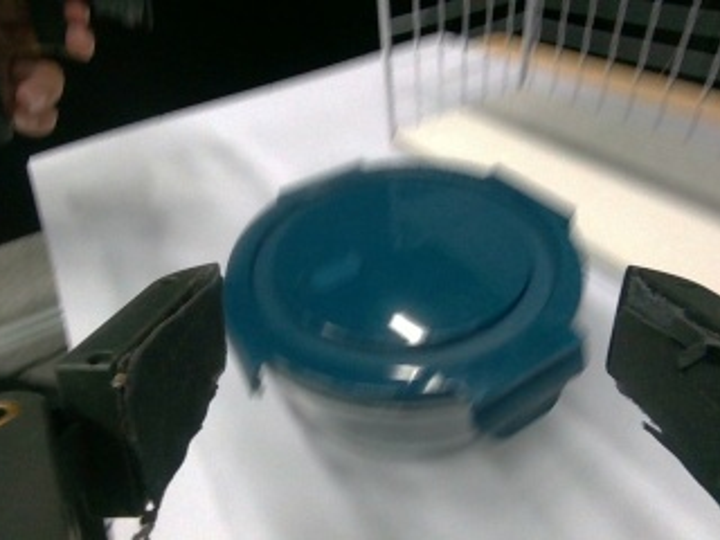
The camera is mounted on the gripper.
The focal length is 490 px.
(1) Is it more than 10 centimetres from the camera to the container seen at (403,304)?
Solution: Yes
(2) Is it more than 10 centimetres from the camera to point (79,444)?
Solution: No
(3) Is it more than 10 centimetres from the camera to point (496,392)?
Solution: Yes
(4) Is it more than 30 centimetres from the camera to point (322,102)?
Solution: Yes
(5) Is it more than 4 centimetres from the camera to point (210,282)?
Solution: Yes
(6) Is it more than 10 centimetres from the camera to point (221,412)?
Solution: Yes
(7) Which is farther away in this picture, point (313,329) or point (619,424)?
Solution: Point (619,424)
